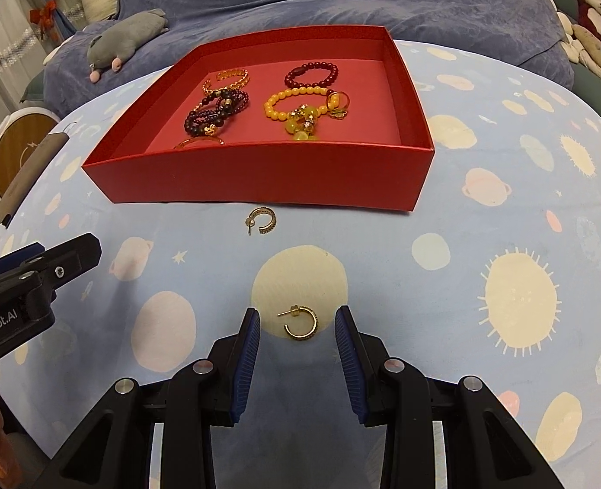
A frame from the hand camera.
Is point (323, 422) nearer the camera than point (323, 44) is? Answer in JSON.

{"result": true}

what is distance of point (189, 202) to the camera
Use cm. Answer in JSON.

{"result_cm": 18.2}

Say whether point (527, 230) is located less than 9 cm from the camera that shot this. Answer in JSON.

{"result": false}

Guess how far point (214, 437) is from the lens. Use cm. Answer in JSON.

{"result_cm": 10.6}

Work out how far point (211, 44) is from the camera's viewpoint. Use cm. Answer in JSON.

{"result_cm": 26.6}

How much distance separates the camera from point (202, 79) (cm)? Answer in JSON.

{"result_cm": 29.8}

Distance, point (323, 422) to point (214, 437) (cm)? Answer in JSON.

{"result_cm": 5.7}

